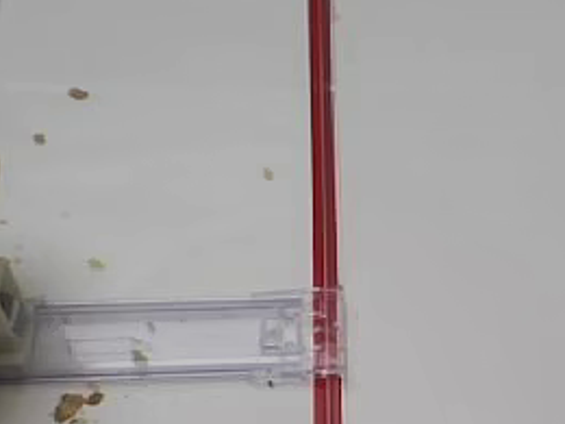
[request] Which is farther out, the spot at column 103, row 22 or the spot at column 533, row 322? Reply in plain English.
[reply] The more distant is the spot at column 103, row 22.
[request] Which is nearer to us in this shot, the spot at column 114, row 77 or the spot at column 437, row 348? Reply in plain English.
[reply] The spot at column 437, row 348 is nearer the lens.
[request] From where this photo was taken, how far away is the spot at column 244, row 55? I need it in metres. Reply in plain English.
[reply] The camera is 0.493 meters from the spot at column 244, row 55.
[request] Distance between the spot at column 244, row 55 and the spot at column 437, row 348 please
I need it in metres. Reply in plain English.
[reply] Approximately 0.177 meters.
